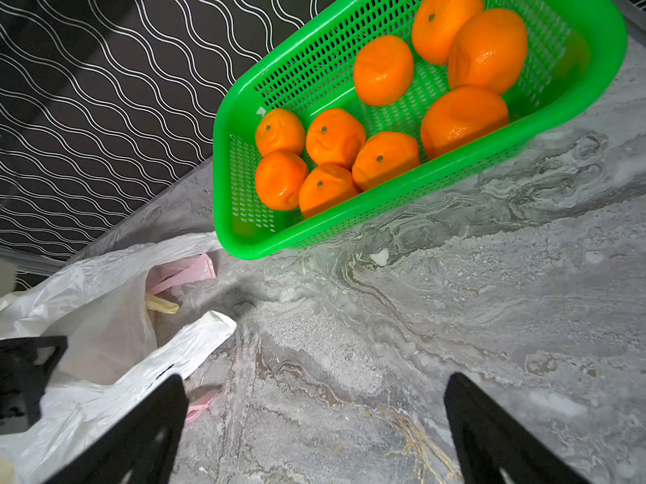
- Work out how far the gripper fingertips are from the green basket @ (220,176). Answer in centimeters.
- Approximately 30.8 centimeters.
